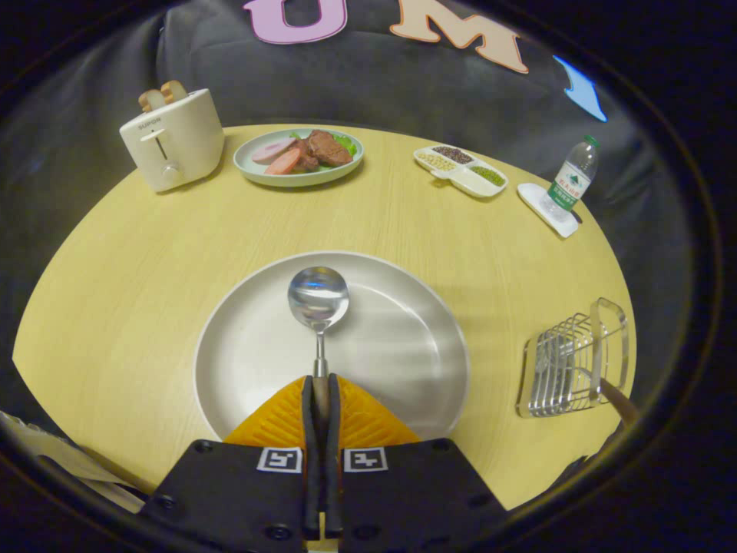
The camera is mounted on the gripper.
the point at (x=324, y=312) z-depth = 18 centimeters.
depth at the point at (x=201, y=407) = 13 centimeters.
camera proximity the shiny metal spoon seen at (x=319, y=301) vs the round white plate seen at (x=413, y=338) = The shiny metal spoon.
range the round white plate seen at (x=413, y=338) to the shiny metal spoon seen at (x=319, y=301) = 9 centimeters.
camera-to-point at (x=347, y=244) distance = 27 centimeters.
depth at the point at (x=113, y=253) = 22 centimeters.
